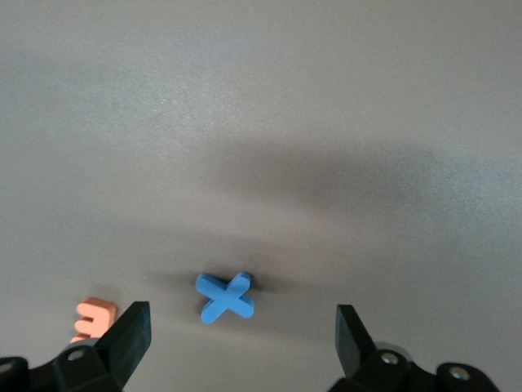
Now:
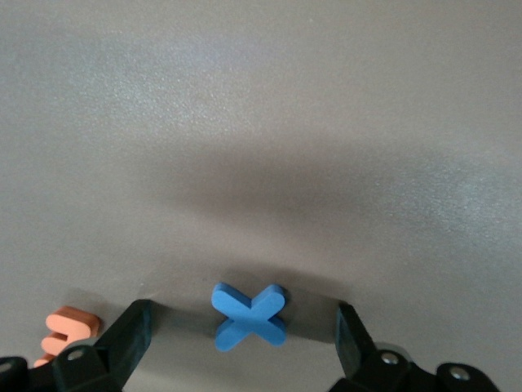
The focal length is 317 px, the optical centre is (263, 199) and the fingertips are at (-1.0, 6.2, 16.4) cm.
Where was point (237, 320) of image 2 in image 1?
[216, 299]
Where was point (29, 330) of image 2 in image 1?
[64, 316]
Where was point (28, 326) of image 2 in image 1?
[63, 313]
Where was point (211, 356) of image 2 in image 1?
[200, 328]
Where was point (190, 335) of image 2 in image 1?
[183, 313]
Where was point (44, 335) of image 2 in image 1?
[76, 319]
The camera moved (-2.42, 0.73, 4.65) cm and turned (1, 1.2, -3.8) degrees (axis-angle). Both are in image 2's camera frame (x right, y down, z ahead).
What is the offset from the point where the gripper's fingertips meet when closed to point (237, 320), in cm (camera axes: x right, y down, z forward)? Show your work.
Same point in image 1: (216, 299)
Lens distortion: small
Without the rotation = (216, 299) rotated by (-1, -1.2, 3.8) degrees = (202, 302)
Disparity in x = 202 - 237 = -35 px
Pixels from centre = 202 - 263 = -61 px
Depth = (focal length · move right - pixels from centre · move ahead) / disparity = (317 · (-2.42) - (-61) · 4.65) / (-35) = (-767.14 - (-283.65)) / (-35) = -483.49 / (-35) = 13.8 cm
Right of the camera = (x - centre x) · depth / focal length = (237 - 263) · 13.8 / 317 = -1.1 cm
Down from the camera = (y - centre y) · depth / focal length = (320 - 199) · 13.8 / 317 = 5.3 cm
From the fingertips = (right, down, depth) - fingertips = (-1.1, 5.3, 13.8) - (-1.0, 6.2, 16.4) = (-0.1, -0.9, -2.6) cm
Between the fingers? maybe
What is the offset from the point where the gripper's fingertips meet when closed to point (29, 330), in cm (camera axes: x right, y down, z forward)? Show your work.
Same point in image 1: (64, 316)
Lens distortion: small
Without the rotation = (64, 316) rotated by (-1, -1.2, 3.8) degrees = (46, 310)
Disparity in y = 310 - 330 = -20 px
Pixels from centre = 310 - 199 = 111 px
Depth = (focal length · move down - pixels from centre · move ahead) / disparity = (317 · 0.73 - 111 · 4.65) / (-20) = (231.41 - 516.15) / (-20) = -284.74 / (-20) = 14.2 cm
Right of the camera = (x - centre x) · depth / focal length = (29 - 263) · 14.2 / 317 = -10.5 cm
Down from the camera = (y - centre y) · depth / focal length = (330 - 199) · 14.2 / 317 = 5.9 cm
From the fingertips = (right, down, depth) - fingertips = (-10.5, 5.9, 14.2) - (-1.0, 6.2, 16.4) = (-9.5, -0.3, -2.2) cm
Between the fingers? no
